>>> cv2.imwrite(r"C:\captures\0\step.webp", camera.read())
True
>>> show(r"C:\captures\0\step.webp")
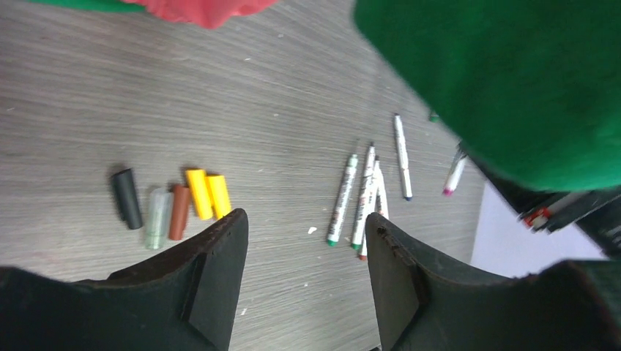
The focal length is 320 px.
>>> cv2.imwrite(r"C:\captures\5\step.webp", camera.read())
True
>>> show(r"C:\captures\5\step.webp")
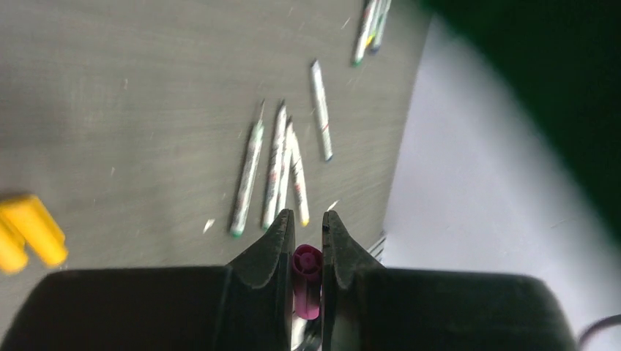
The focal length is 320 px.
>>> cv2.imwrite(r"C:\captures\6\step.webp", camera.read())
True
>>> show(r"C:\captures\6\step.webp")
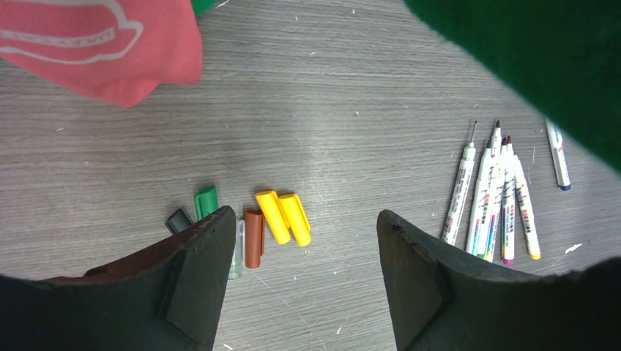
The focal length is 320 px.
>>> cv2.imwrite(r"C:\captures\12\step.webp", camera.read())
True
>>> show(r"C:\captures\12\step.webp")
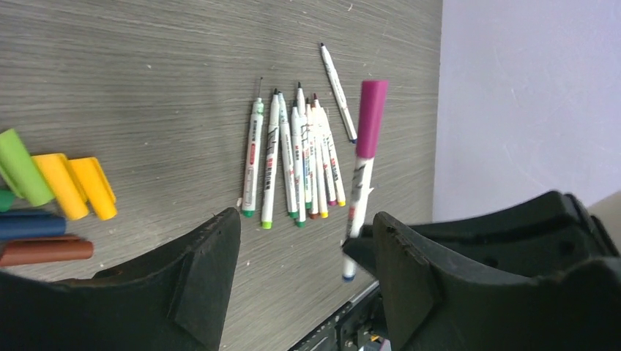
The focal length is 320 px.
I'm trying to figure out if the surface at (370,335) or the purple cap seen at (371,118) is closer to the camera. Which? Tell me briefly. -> The purple cap seen at (371,118), I think.
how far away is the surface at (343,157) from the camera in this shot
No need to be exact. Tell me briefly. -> Estimated at 0.41 m.
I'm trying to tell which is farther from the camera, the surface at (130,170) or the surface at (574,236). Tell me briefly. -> My answer is the surface at (130,170).
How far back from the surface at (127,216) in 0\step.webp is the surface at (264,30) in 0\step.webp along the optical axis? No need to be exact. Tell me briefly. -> 0.06 m farther.
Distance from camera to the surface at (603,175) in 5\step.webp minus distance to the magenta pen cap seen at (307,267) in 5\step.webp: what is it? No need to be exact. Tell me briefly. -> It's 0.41 m deeper.
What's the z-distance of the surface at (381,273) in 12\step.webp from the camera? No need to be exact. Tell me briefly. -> Somewhere near 0.13 m.
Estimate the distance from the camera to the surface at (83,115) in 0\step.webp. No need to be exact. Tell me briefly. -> Close to 0.19 m.
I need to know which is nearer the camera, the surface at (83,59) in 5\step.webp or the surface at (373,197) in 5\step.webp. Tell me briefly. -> Going with the surface at (83,59) in 5\step.webp.
